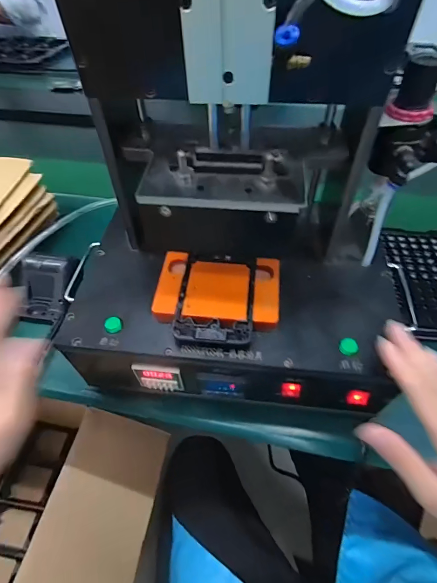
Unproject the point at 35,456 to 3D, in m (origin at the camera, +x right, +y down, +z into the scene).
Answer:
(-0.406, 0.366, 0.738)

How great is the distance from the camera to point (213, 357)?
299mm

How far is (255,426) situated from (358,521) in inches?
12.80

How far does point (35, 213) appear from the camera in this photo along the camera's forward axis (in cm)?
49.5

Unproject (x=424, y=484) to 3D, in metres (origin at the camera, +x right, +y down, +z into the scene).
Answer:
(0.143, 0.134, 0.231)

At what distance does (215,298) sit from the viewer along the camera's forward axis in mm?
321

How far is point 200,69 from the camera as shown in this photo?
216 millimetres

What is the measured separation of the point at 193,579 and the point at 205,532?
57mm

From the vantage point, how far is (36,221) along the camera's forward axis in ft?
1.634

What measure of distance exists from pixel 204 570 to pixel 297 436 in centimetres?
27.3

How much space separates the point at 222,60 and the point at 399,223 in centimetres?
149.1

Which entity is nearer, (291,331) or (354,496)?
(291,331)

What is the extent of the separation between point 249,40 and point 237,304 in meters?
0.199

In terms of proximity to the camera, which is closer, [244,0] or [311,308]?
[244,0]

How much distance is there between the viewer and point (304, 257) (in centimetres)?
36.2

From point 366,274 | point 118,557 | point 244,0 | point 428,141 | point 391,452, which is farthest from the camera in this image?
point 118,557

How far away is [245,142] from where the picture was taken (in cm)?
25.7

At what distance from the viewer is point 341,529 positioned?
52.9 centimetres

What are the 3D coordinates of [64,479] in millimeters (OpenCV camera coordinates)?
(-251, 306, 542)

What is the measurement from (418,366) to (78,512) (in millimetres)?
552

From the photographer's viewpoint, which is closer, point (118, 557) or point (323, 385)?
point (323, 385)

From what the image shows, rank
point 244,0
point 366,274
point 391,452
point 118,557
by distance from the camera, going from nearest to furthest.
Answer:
point 244,0 < point 391,452 < point 366,274 < point 118,557

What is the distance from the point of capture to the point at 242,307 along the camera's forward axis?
0.312 meters
